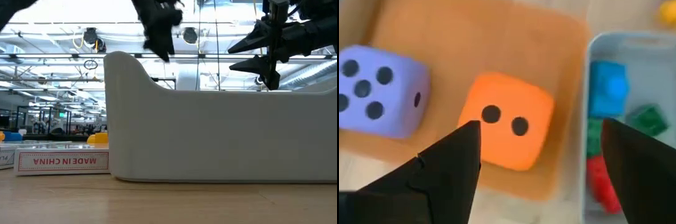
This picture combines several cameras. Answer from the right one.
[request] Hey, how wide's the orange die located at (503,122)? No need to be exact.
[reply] 3 inches
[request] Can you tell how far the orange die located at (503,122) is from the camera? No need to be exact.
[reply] 10 inches
